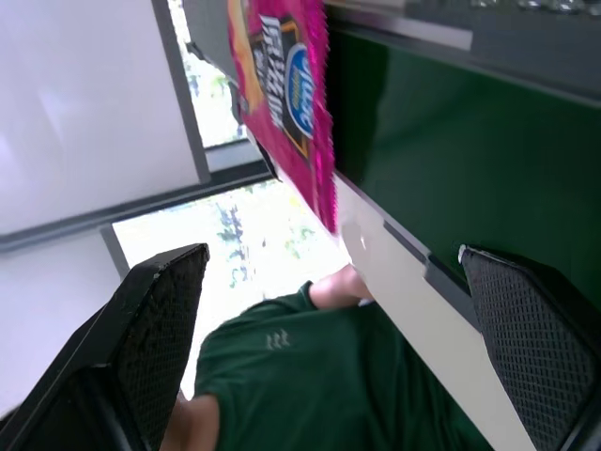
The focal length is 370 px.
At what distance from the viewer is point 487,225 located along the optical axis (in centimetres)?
10.7

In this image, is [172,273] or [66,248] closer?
[172,273]

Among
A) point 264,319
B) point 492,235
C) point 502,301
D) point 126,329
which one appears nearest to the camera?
point 126,329

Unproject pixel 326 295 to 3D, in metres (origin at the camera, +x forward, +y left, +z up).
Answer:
(0.766, -0.052, -0.141)

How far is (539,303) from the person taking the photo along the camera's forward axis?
0.07 meters

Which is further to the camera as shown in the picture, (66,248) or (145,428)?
(66,248)

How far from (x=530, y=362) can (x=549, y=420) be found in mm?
10

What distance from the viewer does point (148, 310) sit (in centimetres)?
6.6

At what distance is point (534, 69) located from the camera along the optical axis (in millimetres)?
80

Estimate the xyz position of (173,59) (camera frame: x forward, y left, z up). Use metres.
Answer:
(0.664, 0.231, 0.303)

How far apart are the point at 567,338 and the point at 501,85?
5.9 centimetres

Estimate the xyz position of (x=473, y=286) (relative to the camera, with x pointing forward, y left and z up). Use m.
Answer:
(0.099, -0.046, -0.016)

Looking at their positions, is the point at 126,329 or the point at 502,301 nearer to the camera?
the point at 126,329

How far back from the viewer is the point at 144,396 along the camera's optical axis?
0.06 metres

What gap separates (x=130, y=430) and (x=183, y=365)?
22mm

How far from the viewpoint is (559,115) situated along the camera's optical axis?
78 mm

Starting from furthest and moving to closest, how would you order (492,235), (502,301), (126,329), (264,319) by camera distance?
(264,319)
(492,235)
(502,301)
(126,329)

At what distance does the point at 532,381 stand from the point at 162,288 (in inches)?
2.94

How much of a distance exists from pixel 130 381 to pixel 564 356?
0.07m

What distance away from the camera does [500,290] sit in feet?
0.28

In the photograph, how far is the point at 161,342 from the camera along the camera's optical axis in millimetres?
71

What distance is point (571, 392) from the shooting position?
0.200ft

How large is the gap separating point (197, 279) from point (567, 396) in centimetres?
8.1
